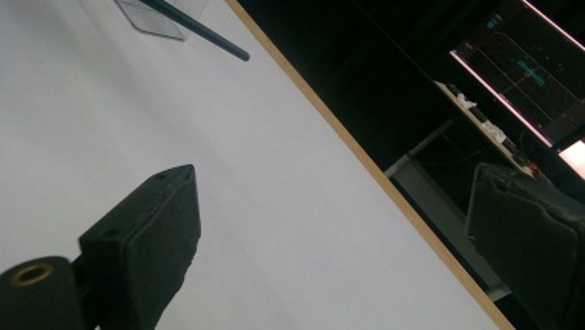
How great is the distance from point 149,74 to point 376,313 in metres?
0.272

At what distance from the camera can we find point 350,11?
3.798ft

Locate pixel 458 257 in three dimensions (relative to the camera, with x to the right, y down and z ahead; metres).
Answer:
(0.831, 0.461, 1.641)

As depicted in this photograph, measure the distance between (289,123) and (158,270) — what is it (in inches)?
12.76

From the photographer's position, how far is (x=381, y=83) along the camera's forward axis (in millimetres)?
1601

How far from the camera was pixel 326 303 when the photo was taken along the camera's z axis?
24.0 centimetres

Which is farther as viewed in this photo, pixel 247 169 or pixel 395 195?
pixel 395 195

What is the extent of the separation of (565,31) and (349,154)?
1443mm

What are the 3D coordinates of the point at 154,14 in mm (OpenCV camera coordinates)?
(-143, -157, 348)

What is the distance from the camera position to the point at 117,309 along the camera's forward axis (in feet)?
0.208

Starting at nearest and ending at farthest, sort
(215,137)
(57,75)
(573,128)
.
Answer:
(57,75), (215,137), (573,128)

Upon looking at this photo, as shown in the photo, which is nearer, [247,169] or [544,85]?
[247,169]

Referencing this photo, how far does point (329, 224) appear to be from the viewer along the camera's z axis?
307 millimetres

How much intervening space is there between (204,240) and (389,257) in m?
0.203

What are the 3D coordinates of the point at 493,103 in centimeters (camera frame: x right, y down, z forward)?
(90.3, -27.6, 145.2)

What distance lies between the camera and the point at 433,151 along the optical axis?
162.9 centimetres

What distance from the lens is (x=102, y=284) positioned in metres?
0.062

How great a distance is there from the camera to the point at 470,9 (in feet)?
5.885

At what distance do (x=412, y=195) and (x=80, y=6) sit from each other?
1669 millimetres

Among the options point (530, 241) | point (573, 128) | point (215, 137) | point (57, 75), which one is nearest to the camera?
point (530, 241)

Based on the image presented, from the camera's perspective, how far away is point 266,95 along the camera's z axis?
400 mm

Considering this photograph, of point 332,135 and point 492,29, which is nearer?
point 332,135

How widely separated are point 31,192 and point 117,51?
6.13 inches
